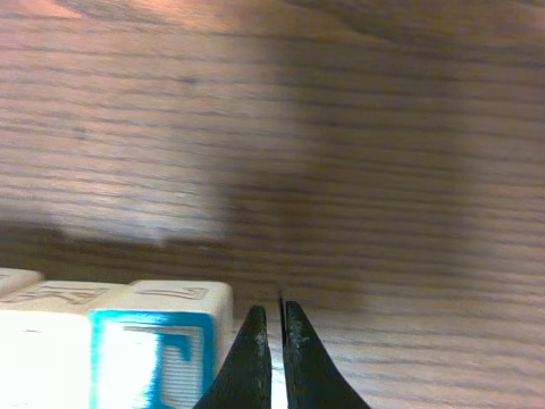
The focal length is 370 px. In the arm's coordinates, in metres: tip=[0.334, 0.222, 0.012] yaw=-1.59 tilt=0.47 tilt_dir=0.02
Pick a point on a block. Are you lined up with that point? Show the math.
Block: at (162, 325)
Spot straight below the gripper: (268, 317)
Error right in the image ≈ -0.024 m
Error up in the image ≈ 0.006 m (measured in the arm's xy plane; from this camera angle, the point appears below the landing spot)
Image right, in the arm's axes = (cos(yaw), sin(yaw)) = (cos(-1.59), sin(-1.59)) = (-0.019, -1.000)
Image up, in the arm's axes = (-sin(yaw), cos(yaw)) = (1.000, -0.019)
Move = error right × image right + error up × image up = -0.024 × (-0.019, -1.000) + 0.006 × (1.000, -0.019) = (0.006, 0.024) m
New position = tip + move = (0.334, 0.222) + (0.006, 0.024) = (0.340, 0.246) m
Length of the move = √(0.006² + 0.024²) = 0.025 m
Lined up (within 0.02 m)? 0.025 ≥ 0.02, so no
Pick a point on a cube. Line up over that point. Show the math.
Cube: at (24, 359)
Spot straight below the gripper: (268, 317)
Error right in the image ≈ -0.057 m
Error up in the image ≈ -0.002 m
Image right, in the arm's axes = (cos(yaw), sin(yaw)) = (cos(-1.59), sin(-1.59)) = (-0.019, -1.000)
Image up, in the arm's axes = (-sin(yaw), cos(yaw)) = (1.000, -0.019)
Move = error right × image right + error up × image up = -0.057 × (-0.019, -1.000) + (-0.002) × (1.000, -0.019) = (-0.001, 0.057) m
New position = tip + move = (0.334, 0.222) + (-0.001, 0.057) = (0.333, 0.279) m
Length of the move = √((-0.001)² + 0.057²) = 0.057 m
Lined up before the move (within 0.02 m)? 0.057 ≥ 0.02, so no
